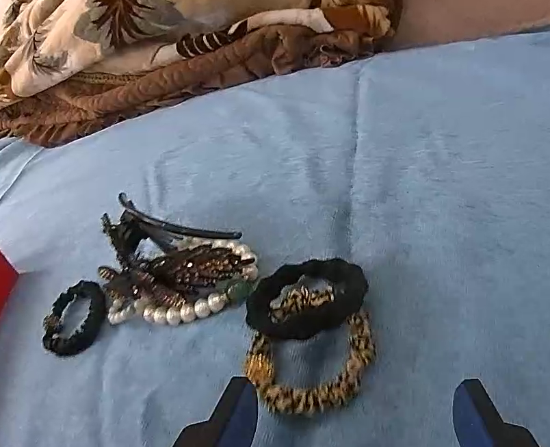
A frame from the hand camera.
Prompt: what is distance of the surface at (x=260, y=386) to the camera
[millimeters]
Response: It's 165 mm away.

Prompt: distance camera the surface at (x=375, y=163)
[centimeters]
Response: Its depth is about 26.6 cm.

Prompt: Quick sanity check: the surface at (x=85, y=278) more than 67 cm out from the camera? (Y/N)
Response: N

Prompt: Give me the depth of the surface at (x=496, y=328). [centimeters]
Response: I'd say 15.3 cm.

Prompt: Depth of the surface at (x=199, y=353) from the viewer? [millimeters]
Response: The surface at (x=199, y=353) sits about 200 mm away.

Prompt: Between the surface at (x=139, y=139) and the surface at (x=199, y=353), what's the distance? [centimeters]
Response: Somewhere around 31.1 cm.

